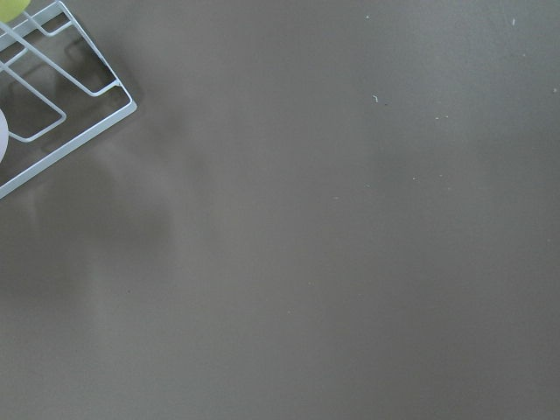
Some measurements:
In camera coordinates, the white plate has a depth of 322 mm.
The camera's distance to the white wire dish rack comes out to 388 mm.
